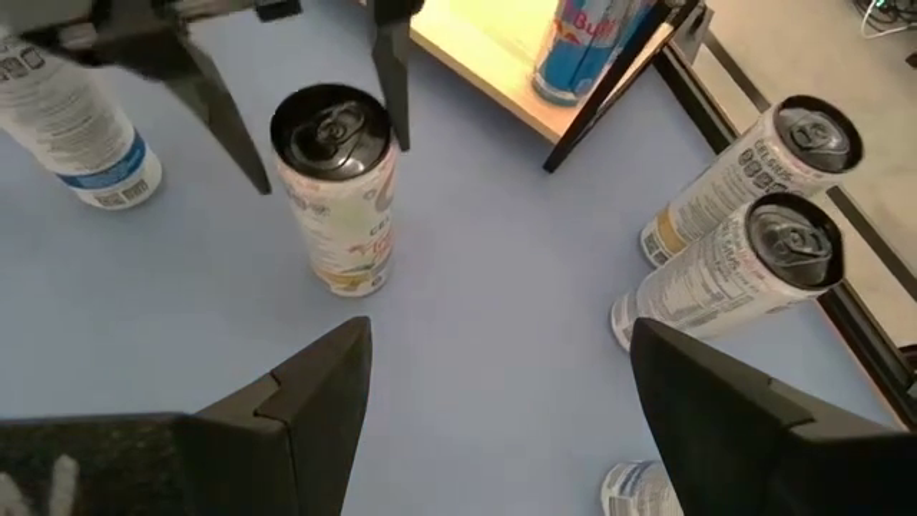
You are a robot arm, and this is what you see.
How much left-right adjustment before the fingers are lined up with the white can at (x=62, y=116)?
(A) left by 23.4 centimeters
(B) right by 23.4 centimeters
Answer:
A
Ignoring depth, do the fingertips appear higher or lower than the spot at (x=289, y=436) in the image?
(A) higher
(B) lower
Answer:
A
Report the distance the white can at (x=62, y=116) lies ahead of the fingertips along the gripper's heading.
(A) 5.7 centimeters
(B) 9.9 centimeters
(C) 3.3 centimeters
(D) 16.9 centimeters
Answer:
D
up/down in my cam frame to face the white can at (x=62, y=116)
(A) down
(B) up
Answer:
B
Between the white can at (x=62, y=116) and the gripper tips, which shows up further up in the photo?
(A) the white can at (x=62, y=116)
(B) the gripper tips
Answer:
A
